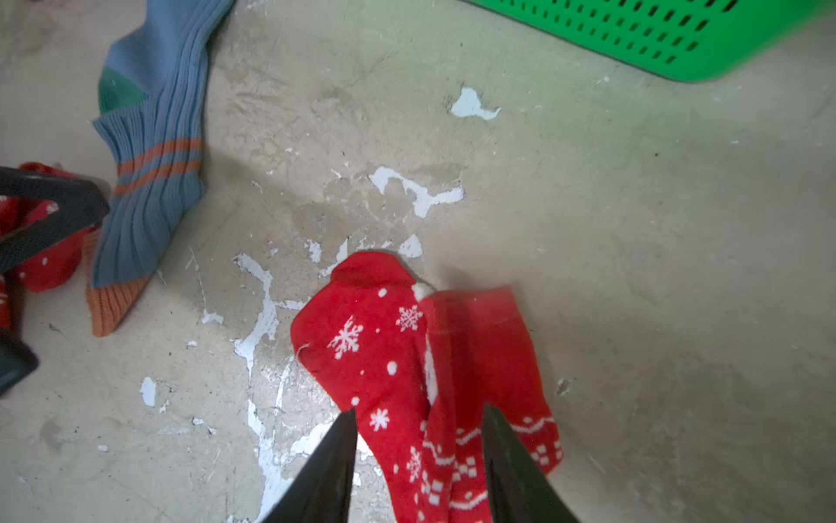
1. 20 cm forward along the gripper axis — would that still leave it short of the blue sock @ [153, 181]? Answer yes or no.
no
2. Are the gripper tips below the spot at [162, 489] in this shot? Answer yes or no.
no
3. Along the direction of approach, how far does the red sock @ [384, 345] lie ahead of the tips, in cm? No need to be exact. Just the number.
7
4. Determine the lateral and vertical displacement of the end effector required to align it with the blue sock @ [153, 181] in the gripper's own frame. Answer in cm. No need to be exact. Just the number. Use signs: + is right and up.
-18, 4
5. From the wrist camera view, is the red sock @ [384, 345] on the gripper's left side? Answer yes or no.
yes
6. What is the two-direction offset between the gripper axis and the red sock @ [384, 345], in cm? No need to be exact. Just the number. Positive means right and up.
-2, -3
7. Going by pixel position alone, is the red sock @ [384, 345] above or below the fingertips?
above
